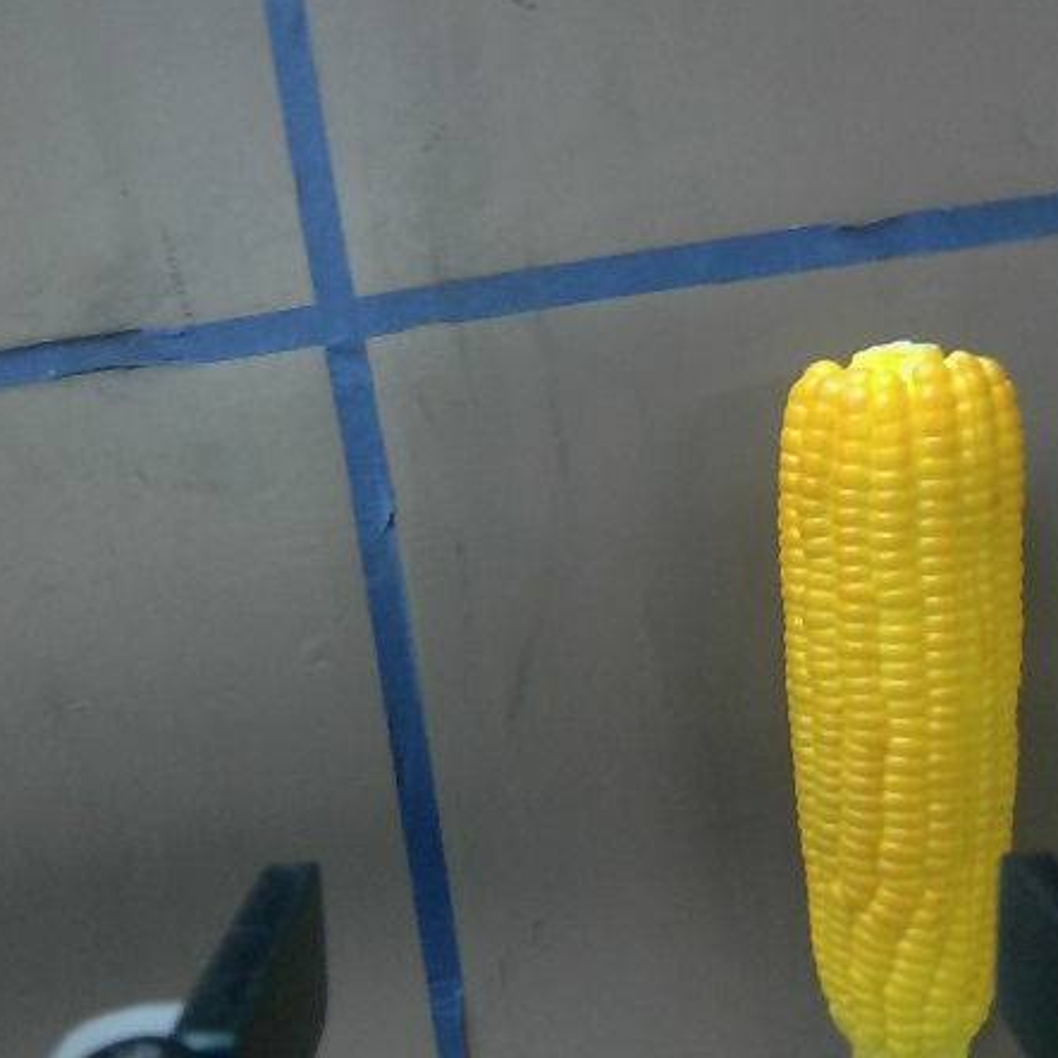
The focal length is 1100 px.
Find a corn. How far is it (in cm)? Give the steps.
Position in the image: (901, 497)
Edges: (789, 699), (1013, 699)
Apparent size = 1013 - 789 = 224 px
Physical size ~ 4.7 cm
Distance from the camera = focal length * physical size / apparent size = 1100 * 4.7 / 224 = 23.1 cm
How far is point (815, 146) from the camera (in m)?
0.259
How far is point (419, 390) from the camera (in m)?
0.274
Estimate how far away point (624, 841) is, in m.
0.283
